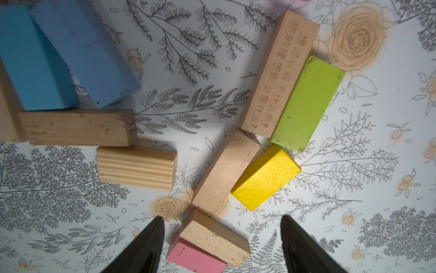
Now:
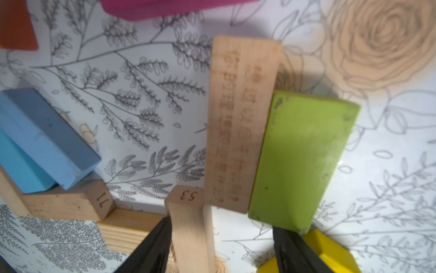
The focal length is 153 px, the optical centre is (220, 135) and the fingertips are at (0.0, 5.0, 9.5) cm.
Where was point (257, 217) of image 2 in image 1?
[276, 140]
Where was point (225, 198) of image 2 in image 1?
[259, 124]
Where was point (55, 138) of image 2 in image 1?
[110, 53]
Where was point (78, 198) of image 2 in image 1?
[111, 119]
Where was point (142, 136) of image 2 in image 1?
[193, 73]
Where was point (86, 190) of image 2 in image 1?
[123, 112]
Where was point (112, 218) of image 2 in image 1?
[136, 147]
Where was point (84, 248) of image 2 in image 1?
[66, 195]
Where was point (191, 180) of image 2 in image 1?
[224, 118]
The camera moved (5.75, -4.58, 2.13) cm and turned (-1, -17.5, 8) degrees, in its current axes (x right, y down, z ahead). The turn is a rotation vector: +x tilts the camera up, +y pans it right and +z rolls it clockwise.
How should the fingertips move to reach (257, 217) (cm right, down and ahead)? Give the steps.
Same point in image 1: (276, 140)
Lens distortion: small
Corrected for the turn = (276, 140) rotated by (1, 17.5, -8) degrees = (338, 125)
Shift in y = 125 - 217 = -92 px
Pixels from centre = 125 - 135 = -10 px
Depth = (focal length × move down - pixels from centre × move ahead) / shift = (153 × (-4.58) - (-10) × 2.13) / (-92) = (-700.74 - (-21.3)) / (-92) = -679.44 / (-92) = 7.4 cm
Right of the camera ≈ 1.8 cm
Down from the camera ≈ 3.7 cm
From the fingertips = (right, down, depth) - fingertips = (1.8, 3.7, 7.4) - (0.0, 5.0, 9.5) = (1.8, -1.3, -2.1) cm
Between the fingers? no
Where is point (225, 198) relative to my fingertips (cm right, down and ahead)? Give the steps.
Same point in image 1: (259, 124)
Lens distortion: small
Corrected for the turn = (259, 124) rotated by (1, 17.5, -8) degrees = (312, 110)
Shift in y = 110 - 198 = -88 px
Pixels from centre = 110 - 135 = -25 px
Depth = (focal length × move down - pixels from centre × move ahead) / shift = (153 × (-4.58) - (-25) × 2.13) / (-88) = (-700.74 - (-53.25)) / (-88) = -647.49 / (-88) = 7.4 cm
Right of the camera ≈ 0.3 cm
Down from the camera ≈ 2.8 cm
From the fingertips = (right, down, depth) - fingertips = (0.3, 2.8, 7.4) - (0.0, 5.0, 9.5) = (0.3, -2.2, -2.1) cm
Between the fingers? no
